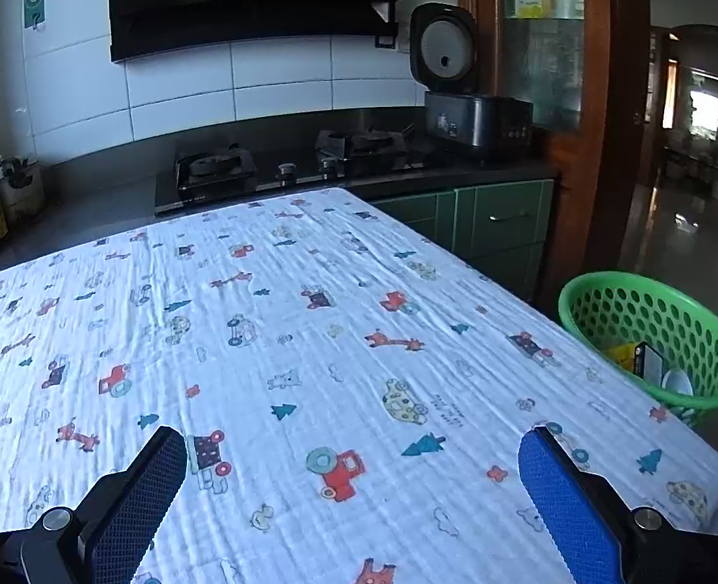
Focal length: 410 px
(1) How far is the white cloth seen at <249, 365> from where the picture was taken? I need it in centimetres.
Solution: About 34.2 centimetres
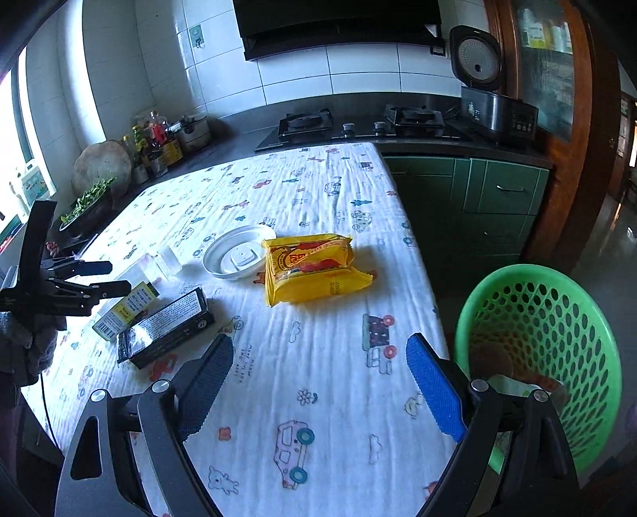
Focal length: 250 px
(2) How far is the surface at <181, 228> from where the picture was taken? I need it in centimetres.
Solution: About 39.2 centimetres
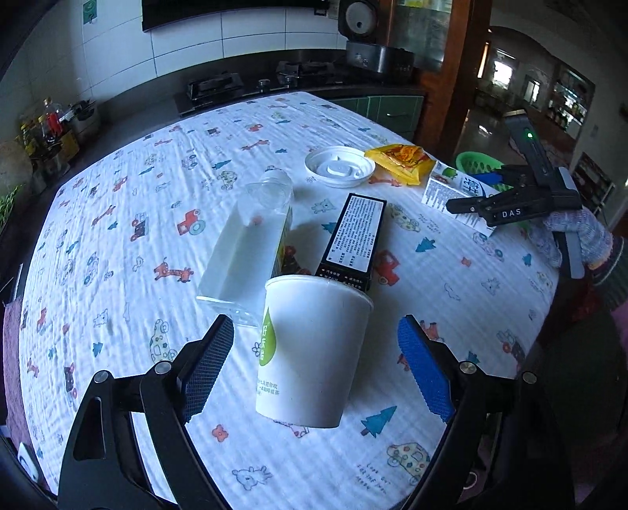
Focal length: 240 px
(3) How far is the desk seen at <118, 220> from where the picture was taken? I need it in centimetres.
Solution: About 26.3 centimetres
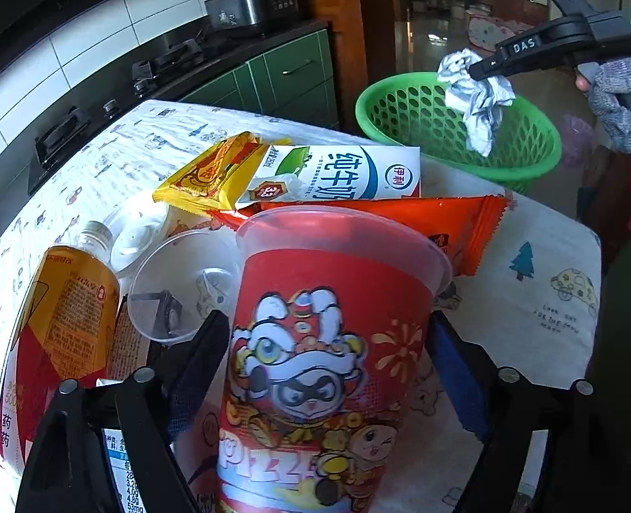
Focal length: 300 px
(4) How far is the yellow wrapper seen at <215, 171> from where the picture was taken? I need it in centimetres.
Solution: About 21.1 centimetres
